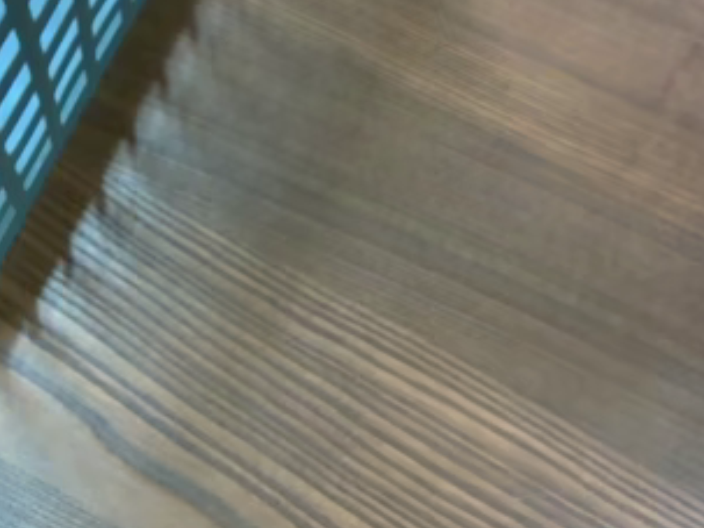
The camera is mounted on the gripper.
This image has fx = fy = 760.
Q1. How far do you reckon the spot at [565, 233] is from the spot at [584, 505] in cm? Answer in JSON.
A1. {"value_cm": 14}

Q2. Out of the spot at [614, 343] and the spot at [5, 163], which is closer in? Answer in JSON.
A2. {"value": "spot at [5, 163]"}

Q3. Q: distance between the spot at [403, 270] and the spot at [284, 489] in cm? Answer in JSON.
A3. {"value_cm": 13}

Q4. Can you tell if the spot at [565, 233] is closer to the camera than the spot at [284, 489]? Answer in JSON.
A4. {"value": false}

